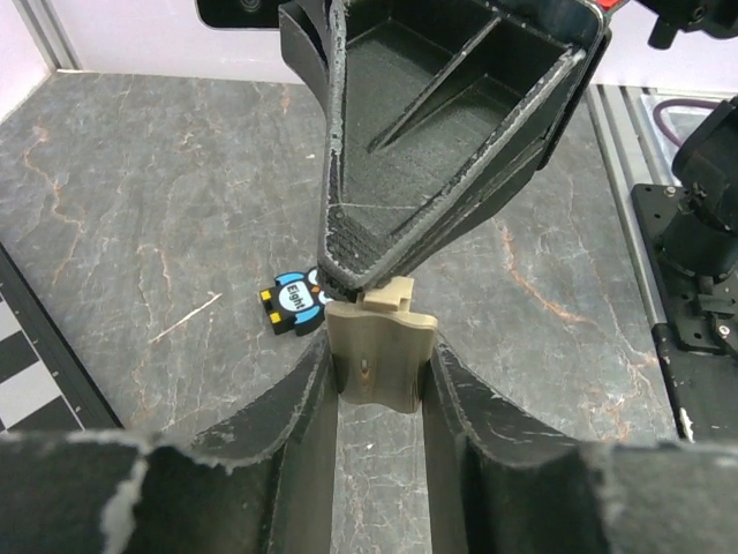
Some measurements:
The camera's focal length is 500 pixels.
Tell me how far into the scene the surface at (316, 75) sits, measured from the camera. Roughly is fine. roughly 16cm
depth from camera for the surface at (442, 276)
Roughly is fine. roughly 45cm
Estimate depth: the surface at (323, 130). Roughly is fine. roughly 59cm
